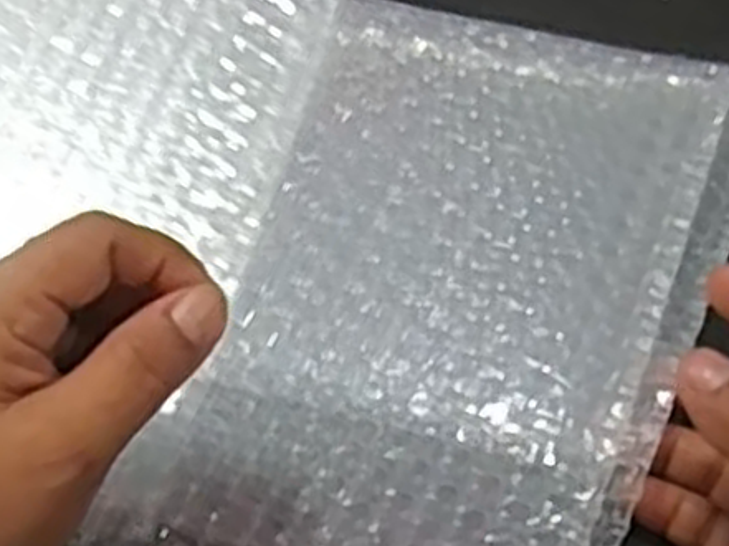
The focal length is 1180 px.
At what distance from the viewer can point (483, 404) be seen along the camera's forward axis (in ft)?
1.13

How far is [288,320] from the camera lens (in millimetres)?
379

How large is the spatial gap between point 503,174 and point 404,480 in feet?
0.36

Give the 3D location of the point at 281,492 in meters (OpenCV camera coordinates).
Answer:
(-0.024, 0.064, 0.351)

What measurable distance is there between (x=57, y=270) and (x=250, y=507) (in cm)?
10.2

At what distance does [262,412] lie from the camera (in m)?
0.36

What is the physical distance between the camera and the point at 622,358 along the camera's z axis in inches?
13.58

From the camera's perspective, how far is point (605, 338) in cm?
34.8

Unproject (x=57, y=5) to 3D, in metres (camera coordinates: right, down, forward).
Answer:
(-0.112, -0.098, 0.436)

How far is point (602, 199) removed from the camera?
377mm

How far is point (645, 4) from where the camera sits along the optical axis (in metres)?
0.51

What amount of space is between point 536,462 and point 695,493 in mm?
50

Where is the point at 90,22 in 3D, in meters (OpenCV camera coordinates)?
(-0.099, -0.091, 0.432)

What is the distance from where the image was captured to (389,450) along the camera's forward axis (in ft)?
1.14

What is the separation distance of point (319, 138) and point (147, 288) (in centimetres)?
13.1

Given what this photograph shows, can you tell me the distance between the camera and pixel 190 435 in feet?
1.20
